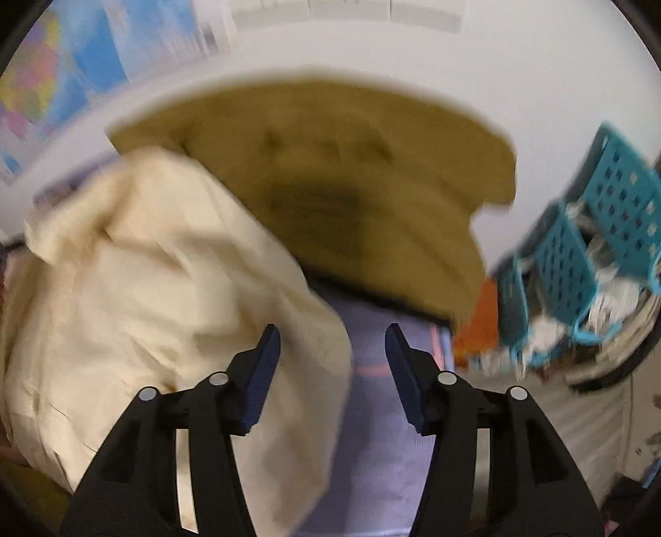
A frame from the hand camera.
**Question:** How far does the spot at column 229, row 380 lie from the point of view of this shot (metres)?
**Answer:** It's about 0.069 metres away.

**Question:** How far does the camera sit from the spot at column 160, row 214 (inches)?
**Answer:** Looks like 5.6 inches.

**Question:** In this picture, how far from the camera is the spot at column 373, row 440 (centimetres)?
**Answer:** Maybe 15.3 centimetres.

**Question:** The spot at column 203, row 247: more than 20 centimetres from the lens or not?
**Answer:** No.

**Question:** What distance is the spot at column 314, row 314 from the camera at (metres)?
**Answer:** Estimated at 0.128 metres.

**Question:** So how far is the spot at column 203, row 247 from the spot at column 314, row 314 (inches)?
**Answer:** Roughly 2.9 inches in a straight line.

